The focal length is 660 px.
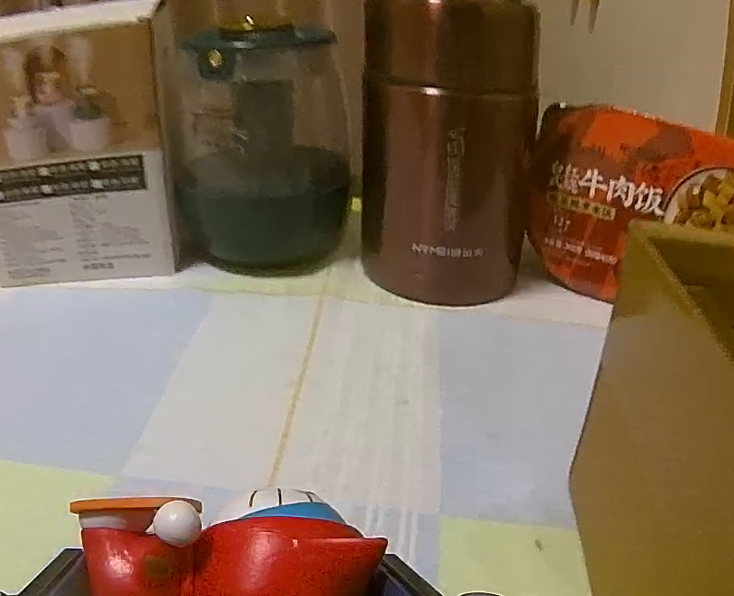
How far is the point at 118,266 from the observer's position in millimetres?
443

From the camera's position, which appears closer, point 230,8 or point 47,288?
point 47,288

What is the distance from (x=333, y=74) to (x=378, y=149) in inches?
2.46

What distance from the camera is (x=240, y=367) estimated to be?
363 mm

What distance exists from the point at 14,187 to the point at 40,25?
0.112 m

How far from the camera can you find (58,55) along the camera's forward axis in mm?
366

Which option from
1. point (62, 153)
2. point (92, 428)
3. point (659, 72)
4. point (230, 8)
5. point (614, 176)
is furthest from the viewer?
point (230, 8)

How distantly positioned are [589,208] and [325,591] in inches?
15.06

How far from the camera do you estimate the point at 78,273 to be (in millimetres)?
439

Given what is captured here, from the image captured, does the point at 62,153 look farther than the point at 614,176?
No

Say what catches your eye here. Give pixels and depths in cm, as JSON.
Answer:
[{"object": "glossy red cartoon figurine", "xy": [233, 592], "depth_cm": 11.1}, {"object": "white printed carton", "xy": [77, 142], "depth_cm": 39.6}]

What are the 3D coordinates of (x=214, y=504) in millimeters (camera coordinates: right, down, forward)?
(-64, 88, 273)

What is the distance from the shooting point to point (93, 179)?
40.9 cm

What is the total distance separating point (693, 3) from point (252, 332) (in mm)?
492

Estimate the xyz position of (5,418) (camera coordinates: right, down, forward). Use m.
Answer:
(-0.188, 0.060, 0.312)

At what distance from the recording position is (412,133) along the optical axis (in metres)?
0.394

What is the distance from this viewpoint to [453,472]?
11.80 inches

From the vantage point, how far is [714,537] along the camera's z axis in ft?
0.492
